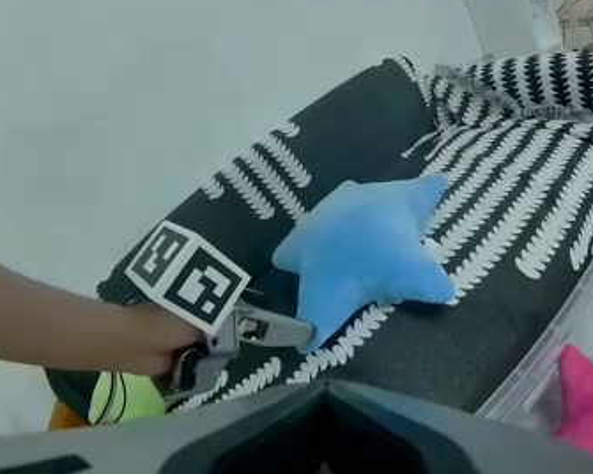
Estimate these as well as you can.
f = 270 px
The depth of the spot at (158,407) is 51 centimetres.
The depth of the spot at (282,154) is 72 centimetres.
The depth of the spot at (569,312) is 29 centimetres.
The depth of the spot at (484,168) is 50 centimetres.
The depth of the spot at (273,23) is 67 centimetres.
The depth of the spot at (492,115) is 60 centimetres.
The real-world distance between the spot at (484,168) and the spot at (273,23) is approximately 68 centimetres.
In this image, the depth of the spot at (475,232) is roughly 40 centimetres.
